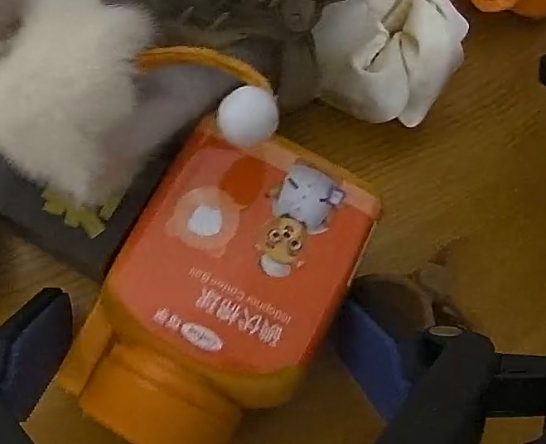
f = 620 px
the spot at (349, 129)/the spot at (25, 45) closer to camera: The spot at (25, 45).
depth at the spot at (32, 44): 0.115 metres.
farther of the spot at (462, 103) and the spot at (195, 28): The spot at (462, 103).
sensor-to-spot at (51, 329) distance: 0.128 metres.
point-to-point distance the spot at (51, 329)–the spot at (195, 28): 0.073 metres.
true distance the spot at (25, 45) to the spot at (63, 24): 0.009 metres.
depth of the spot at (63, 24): 0.116 metres.
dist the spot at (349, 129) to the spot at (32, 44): 0.107 metres.
